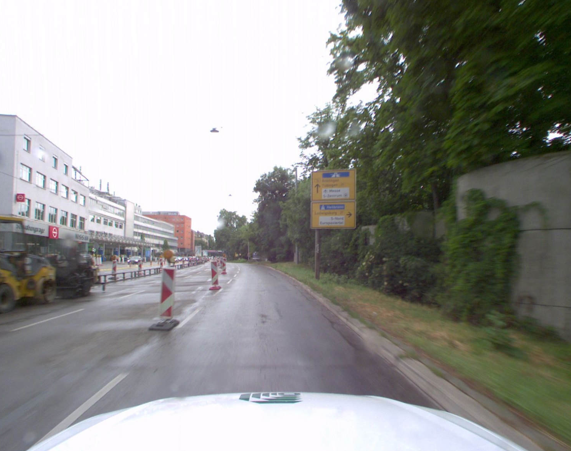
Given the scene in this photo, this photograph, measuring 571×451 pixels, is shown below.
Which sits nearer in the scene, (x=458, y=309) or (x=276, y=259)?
(x=458, y=309)

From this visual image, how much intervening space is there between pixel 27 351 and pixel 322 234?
2474 cm

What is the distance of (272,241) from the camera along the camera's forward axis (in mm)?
57014

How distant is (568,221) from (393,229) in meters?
9.55

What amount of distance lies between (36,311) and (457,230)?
37.7ft

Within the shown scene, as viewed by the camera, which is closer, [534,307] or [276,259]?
[534,307]

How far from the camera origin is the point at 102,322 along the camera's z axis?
8.18 metres

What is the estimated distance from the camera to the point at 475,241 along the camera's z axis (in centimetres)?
916

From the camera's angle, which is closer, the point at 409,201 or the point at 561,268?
the point at 561,268

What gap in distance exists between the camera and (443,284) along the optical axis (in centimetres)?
946

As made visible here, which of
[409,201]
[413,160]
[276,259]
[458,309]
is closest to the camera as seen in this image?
[458,309]

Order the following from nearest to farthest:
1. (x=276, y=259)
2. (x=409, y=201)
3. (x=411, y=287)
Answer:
(x=411, y=287) → (x=409, y=201) → (x=276, y=259)

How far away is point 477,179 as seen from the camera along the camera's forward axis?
30.3 feet

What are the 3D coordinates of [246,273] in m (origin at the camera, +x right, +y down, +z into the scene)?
(-3.21, 3.88, 29.59)

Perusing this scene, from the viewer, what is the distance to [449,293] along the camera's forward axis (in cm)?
952

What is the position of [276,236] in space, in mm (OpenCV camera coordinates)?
(-1547, 1868, 57709)

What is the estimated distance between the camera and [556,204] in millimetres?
7718

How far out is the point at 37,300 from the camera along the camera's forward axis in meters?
11.4

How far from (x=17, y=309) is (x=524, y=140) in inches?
539

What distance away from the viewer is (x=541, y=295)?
7759 mm

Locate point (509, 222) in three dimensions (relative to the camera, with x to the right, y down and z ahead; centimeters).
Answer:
(472, -3, 823)

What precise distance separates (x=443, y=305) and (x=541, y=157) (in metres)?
3.90

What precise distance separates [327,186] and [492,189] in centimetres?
1139
